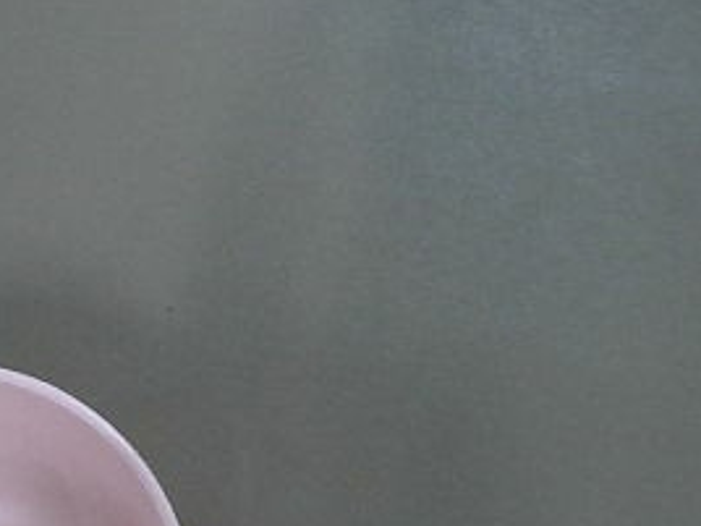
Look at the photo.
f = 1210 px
**The spot at (x=116, y=30) is how far from the camera? No need to be exact. Tell me briefly.**
Looks like 36 cm.

**Estimate how far from the lens the spot at (x=255, y=391) is. No need to be exact. Tell me briefly.**
The depth is 33 cm.

**How far is the spot at (x=234, y=181) from where the picture was taken? No need to be exact. Tell me briefly.**
It's roughly 35 cm from the lens.

**How far from the camera would you say the spot at (x=469, y=168) is? No need to be exact. Tell me briefly.**
The camera is 35 cm from the spot at (x=469, y=168).

**Please report the distance between the lens and the spot at (x=571, y=192). No need to be exact. Tell me briefly.**
I'd estimate 34 cm.

